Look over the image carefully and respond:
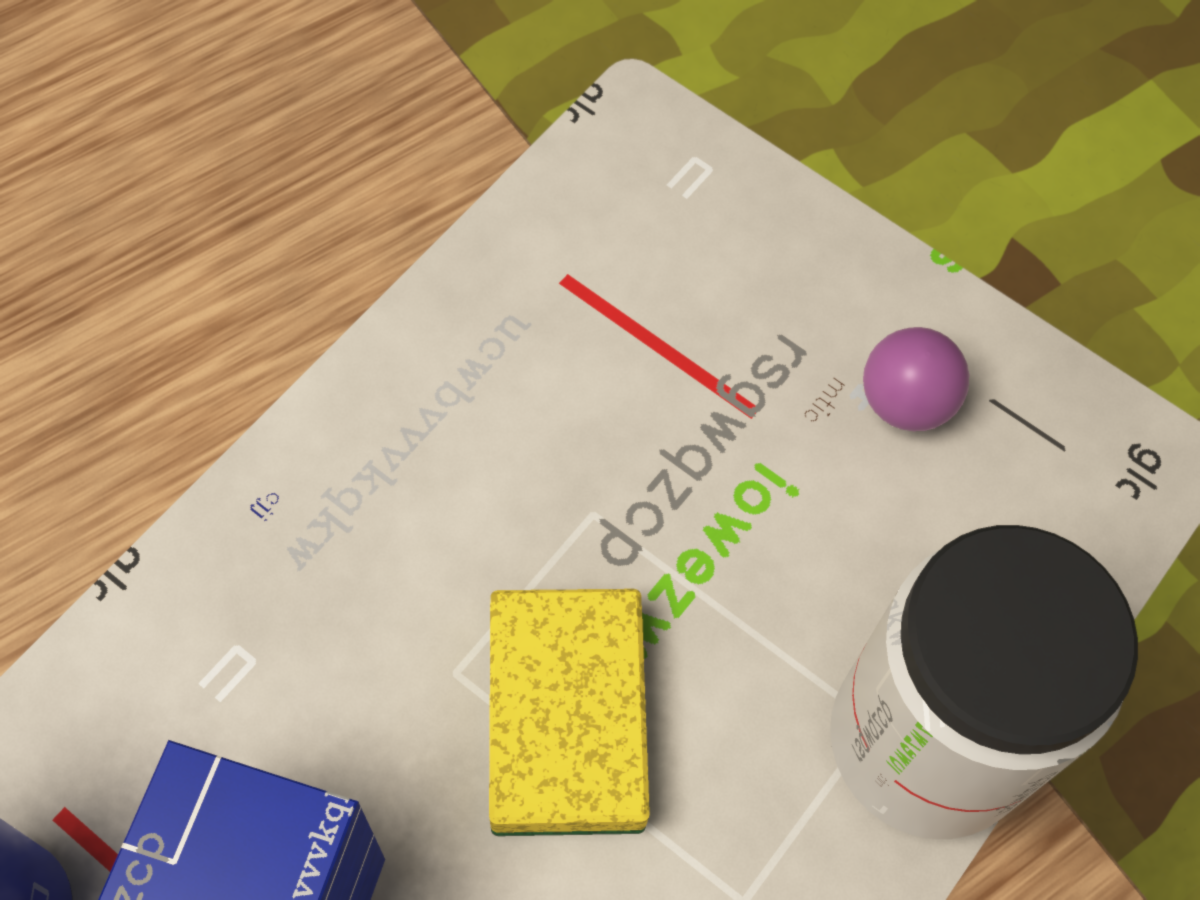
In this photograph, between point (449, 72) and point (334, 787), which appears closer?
point (334, 787)

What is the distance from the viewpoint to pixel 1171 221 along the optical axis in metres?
1.525

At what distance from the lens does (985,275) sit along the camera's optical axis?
4.895ft

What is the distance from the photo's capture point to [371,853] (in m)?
0.545

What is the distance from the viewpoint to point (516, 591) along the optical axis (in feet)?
1.970

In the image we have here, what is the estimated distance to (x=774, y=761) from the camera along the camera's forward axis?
60.1cm

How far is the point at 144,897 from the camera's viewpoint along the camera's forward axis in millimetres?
477

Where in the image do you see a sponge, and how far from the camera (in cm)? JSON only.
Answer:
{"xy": [567, 713], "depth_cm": 58.0}

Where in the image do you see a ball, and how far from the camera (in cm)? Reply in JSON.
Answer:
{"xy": [916, 379], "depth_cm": 62.7}

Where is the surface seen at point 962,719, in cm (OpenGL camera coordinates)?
(10.9, -8.1, -47.5)

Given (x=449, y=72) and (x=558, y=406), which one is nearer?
(x=558, y=406)

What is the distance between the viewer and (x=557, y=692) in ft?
1.913

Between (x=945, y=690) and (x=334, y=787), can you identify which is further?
(x=334, y=787)

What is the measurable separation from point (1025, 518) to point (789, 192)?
181 millimetres

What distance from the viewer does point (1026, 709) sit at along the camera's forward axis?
47.5cm

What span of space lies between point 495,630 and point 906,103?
1.120 meters

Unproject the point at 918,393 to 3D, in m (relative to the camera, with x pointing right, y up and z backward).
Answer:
(0.127, 0.022, -0.628)

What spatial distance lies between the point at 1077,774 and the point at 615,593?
0.819 metres

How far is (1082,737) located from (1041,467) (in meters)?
0.199
